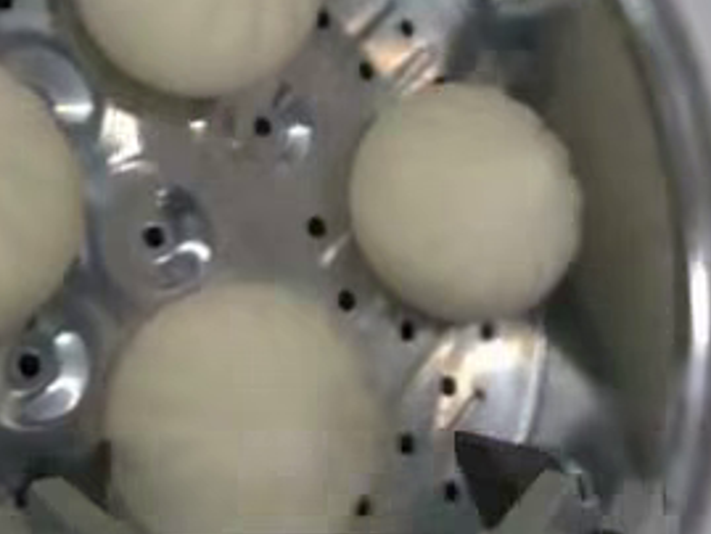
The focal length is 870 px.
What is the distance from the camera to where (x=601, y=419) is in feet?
0.899

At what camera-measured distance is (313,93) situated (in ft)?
0.929

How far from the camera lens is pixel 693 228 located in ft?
0.871

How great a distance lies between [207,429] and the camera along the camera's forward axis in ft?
0.787

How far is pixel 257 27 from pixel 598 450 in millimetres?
159

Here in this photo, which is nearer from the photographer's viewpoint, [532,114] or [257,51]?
[257,51]

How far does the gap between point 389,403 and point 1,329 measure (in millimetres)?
125

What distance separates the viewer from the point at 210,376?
24.4cm

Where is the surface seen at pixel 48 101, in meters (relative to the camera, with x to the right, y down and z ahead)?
(-0.089, -0.048, 0.244)

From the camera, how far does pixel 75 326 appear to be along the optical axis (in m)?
0.238

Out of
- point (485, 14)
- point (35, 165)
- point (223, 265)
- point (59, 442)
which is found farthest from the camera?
point (485, 14)

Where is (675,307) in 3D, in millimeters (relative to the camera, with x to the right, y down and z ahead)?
(91, 12, 264)

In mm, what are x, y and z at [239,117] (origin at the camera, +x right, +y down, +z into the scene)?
(-37, -47, 270)

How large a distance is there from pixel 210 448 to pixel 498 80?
0.157m

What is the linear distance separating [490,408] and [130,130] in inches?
5.71

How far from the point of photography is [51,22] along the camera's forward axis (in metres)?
0.248

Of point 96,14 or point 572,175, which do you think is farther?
point 572,175

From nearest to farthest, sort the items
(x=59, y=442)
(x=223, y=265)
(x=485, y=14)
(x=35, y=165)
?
(x=35, y=165) → (x=59, y=442) → (x=223, y=265) → (x=485, y=14)

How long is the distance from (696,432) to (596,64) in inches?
4.51

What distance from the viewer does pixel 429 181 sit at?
264 millimetres

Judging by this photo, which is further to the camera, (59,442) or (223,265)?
(223,265)

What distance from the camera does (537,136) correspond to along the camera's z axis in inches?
10.58

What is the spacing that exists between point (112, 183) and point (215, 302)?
46mm
